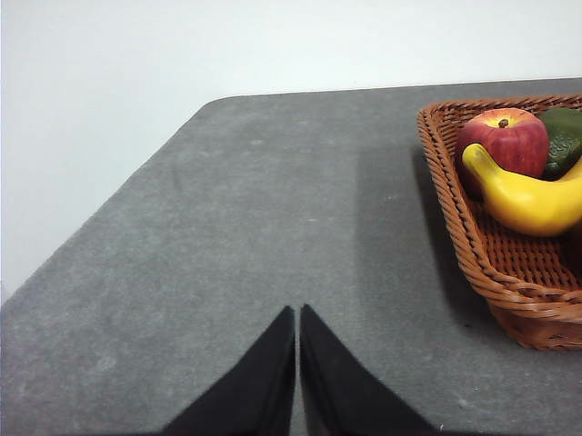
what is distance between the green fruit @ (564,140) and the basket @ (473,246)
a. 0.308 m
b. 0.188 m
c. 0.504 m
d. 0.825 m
b
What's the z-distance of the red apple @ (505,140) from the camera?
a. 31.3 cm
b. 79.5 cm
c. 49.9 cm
a
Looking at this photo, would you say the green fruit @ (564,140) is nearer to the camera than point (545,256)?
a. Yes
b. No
b
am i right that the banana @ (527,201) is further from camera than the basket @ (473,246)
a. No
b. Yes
b
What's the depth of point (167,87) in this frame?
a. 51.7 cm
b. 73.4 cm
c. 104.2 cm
b
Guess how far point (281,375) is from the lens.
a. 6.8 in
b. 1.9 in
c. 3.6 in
c
